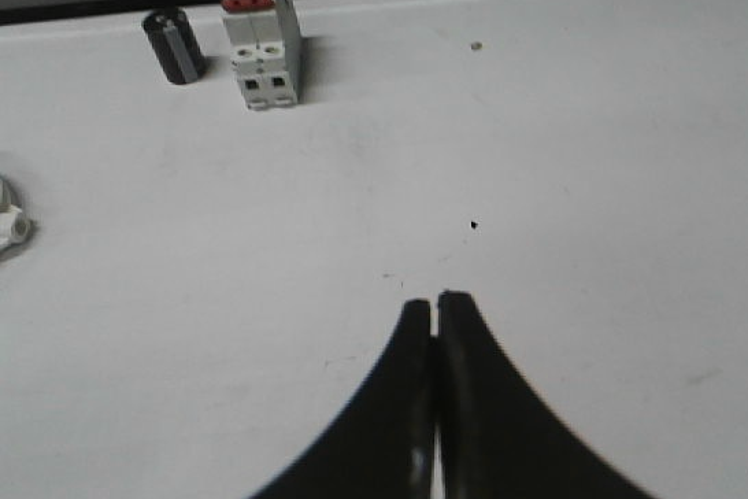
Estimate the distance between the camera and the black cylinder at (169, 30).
Maybe 0.457m.
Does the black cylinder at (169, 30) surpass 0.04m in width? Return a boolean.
false
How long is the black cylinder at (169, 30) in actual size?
Around 0.053m long.
